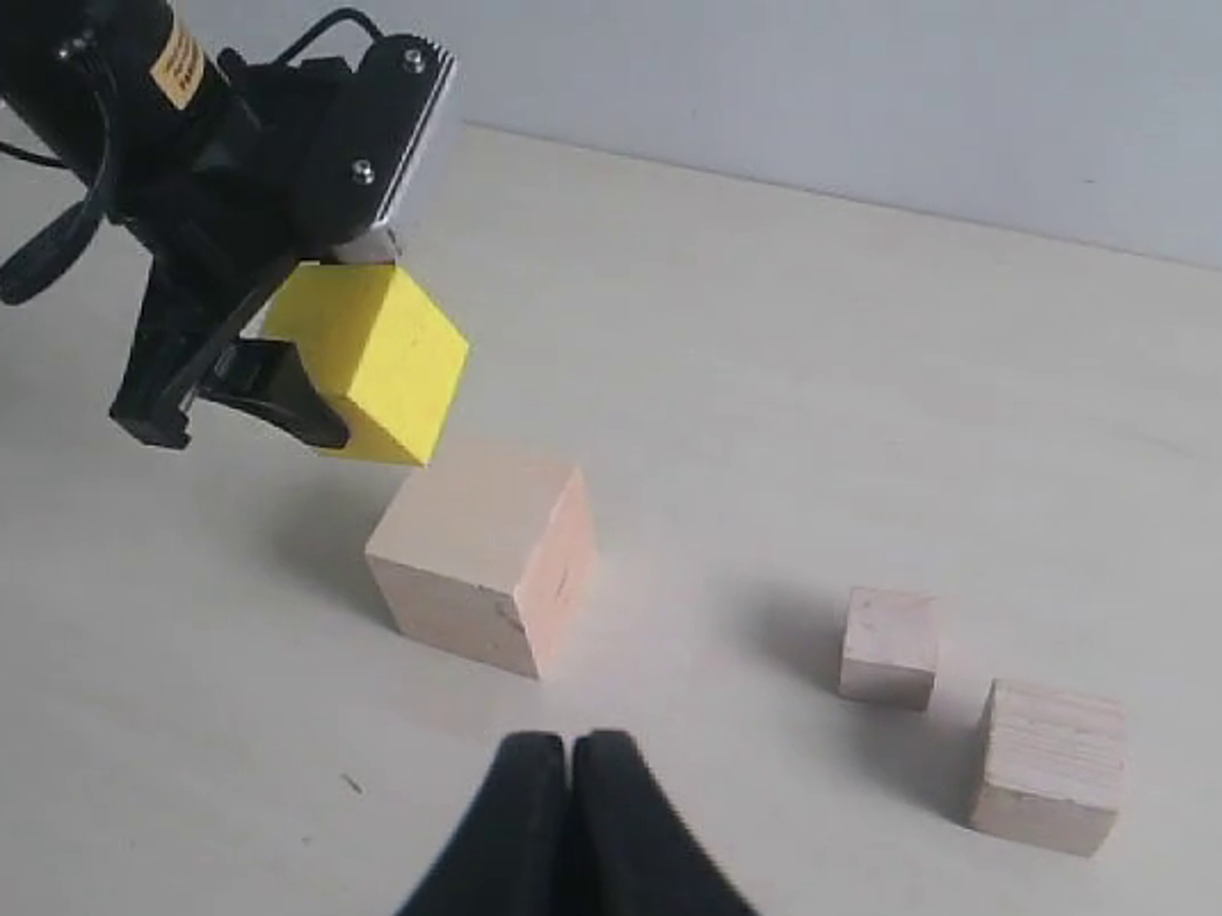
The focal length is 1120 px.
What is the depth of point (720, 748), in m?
0.528
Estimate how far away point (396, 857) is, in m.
0.522
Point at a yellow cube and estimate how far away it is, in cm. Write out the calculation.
Pixel: (382, 352)
Edge pixels: (263, 329), (455, 388)
Size in pixels = sqrt((455 - 263)^2 + (388 - 329)^2) = 201 px
True size: about 7.3 cm
Depth = focal length * true size / size in pixels = 1120 * 7.3 / 201 = 40.7 cm
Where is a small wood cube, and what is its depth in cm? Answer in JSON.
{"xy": [478, 553], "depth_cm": 51.6}
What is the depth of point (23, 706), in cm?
60.3
